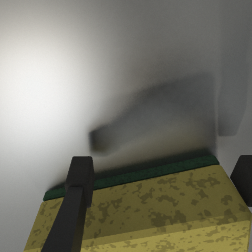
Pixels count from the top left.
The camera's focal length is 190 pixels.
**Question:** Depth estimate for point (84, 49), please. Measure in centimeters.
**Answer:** About 7.0 cm.

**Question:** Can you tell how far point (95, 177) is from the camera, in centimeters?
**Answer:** About 10.6 cm.

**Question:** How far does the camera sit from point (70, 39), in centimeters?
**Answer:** About 6.8 cm.

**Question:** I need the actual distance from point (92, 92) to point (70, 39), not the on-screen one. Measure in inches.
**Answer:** About 0.8 in.

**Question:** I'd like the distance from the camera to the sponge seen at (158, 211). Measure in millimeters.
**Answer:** About 81 mm.

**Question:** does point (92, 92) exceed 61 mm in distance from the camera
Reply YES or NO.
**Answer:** YES.

